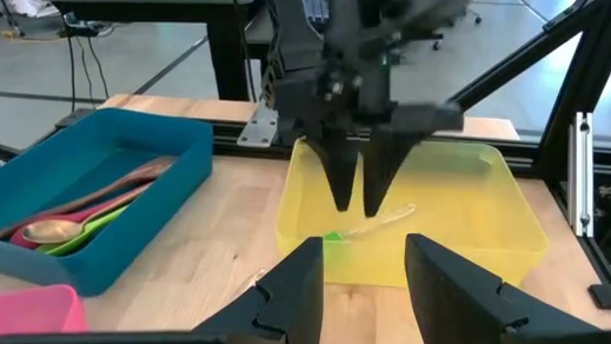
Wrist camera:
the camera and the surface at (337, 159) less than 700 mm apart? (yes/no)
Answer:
Yes
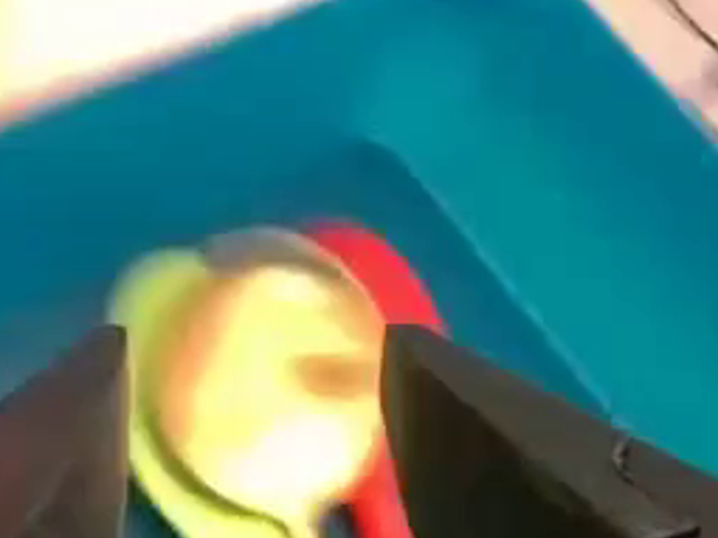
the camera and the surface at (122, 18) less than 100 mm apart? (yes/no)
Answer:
No
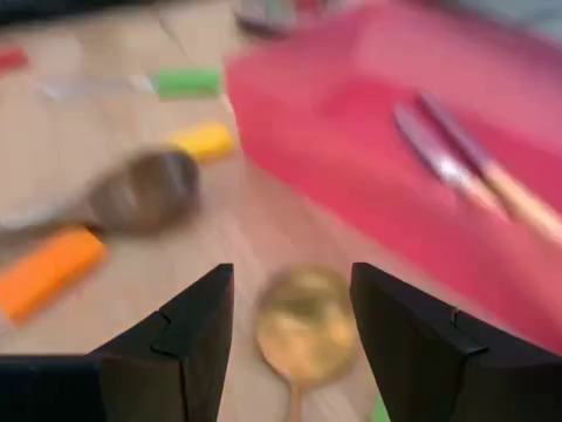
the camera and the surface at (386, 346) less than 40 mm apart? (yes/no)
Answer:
No
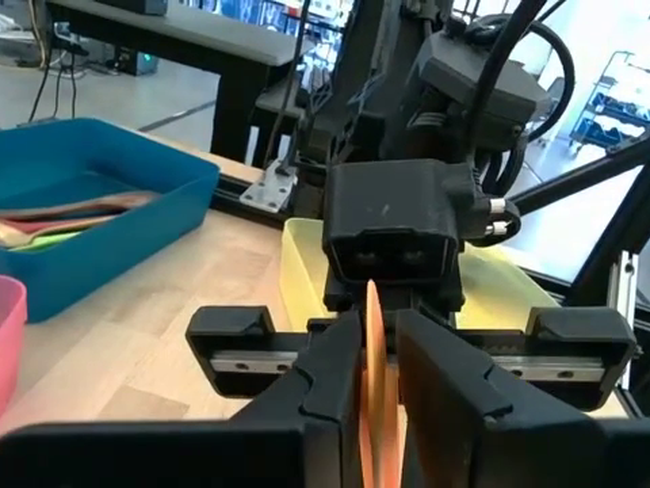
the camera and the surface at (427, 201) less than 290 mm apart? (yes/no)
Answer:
Yes
